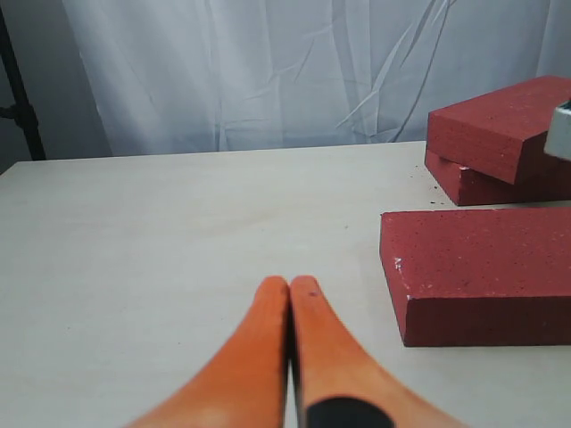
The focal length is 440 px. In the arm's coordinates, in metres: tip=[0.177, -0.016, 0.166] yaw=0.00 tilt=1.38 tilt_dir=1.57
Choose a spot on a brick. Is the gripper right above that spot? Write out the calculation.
Brick: pixel (477, 267)
Spot straight below the gripper: below the picture
Error right in the picture ≈ 0.147 m
Error up in the picture ≈ 0.177 m
Picture right, in the arm's axes = (cos(yaw), sin(yaw)) = (cos(0.00), sin(0.00)) = (1.000, 0.000)
Picture up, in the arm's axes = (-sin(yaw), cos(yaw)) = (0.000, 1.000)
Move = error right * picture right + error up * picture up = 0.147 * (1.000, 0.000) + 0.177 * (0.000, 1.000) = (0.147, 0.177) m
Target = tip + move = (0.177, -0.016) + (0.147, 0.177) = (0.324, 0.161) m
Length of the move = sqrt(0.147^2 + 0.177^2) = 0.230 m
Lined up (within 0.02 m)? 0.230 >= 0.02, so no
